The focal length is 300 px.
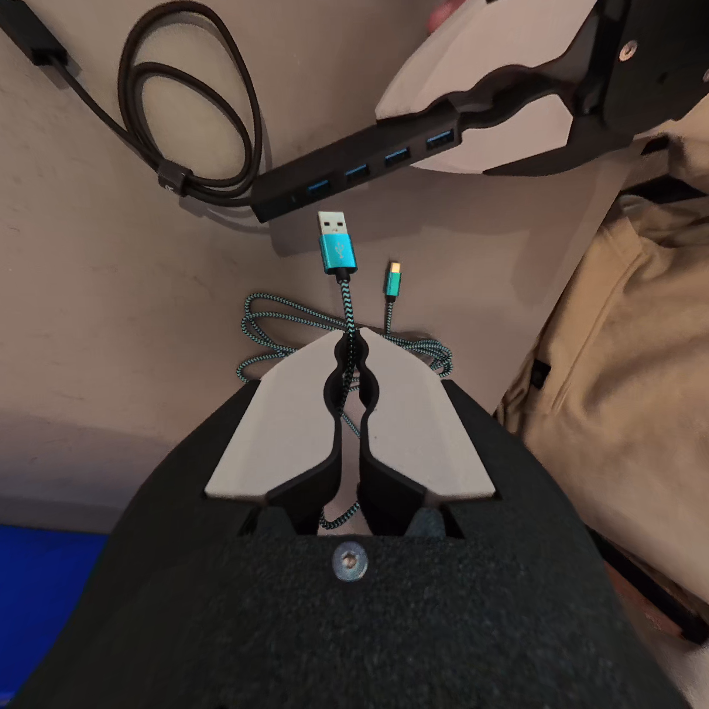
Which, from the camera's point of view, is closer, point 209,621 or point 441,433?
point 209,621

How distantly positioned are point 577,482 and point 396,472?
0.428 m

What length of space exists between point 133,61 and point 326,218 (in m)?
0.149

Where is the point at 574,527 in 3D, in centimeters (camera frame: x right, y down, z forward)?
(4.2, 3.3, 5.7)

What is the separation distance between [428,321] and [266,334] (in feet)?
0.425

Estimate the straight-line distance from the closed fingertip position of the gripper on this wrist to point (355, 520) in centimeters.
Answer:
22.4

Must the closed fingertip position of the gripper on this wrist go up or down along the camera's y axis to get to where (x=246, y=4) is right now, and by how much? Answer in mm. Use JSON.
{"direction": "up", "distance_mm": 185}

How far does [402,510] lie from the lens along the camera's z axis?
69 millimetres

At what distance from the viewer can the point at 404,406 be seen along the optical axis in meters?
0.085

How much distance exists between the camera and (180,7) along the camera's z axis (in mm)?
156

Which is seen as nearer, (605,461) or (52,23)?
(52,23)

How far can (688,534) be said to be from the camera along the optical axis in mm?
277

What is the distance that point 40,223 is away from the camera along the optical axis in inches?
6.74

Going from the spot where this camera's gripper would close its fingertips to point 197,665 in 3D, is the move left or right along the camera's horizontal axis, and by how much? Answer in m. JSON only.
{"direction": "left", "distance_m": 0.019}

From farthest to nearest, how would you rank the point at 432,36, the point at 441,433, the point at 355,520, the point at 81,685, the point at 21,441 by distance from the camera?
1. the point at 355,520
2. the point at 21,441
3. the point at 432,36
4. the point at 441,433
5. the point at 81,685

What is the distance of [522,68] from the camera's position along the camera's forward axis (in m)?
0.129

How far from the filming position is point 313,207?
203mm

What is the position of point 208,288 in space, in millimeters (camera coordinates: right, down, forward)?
(-99, -45, 202)

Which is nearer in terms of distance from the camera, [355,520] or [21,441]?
[21,441]

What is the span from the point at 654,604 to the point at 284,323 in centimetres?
125.0

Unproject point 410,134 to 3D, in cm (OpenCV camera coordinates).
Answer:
(2.6, -10.1, 13.7)

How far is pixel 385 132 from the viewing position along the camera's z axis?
145mm

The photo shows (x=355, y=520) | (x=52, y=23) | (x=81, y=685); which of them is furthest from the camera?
(x=355, y=520)

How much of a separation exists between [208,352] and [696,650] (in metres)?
0.473

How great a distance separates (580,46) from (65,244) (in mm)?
283

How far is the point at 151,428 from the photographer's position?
219mm

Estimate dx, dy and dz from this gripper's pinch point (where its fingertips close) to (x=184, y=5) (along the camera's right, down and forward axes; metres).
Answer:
(-0.087, -0.173, 0.012)
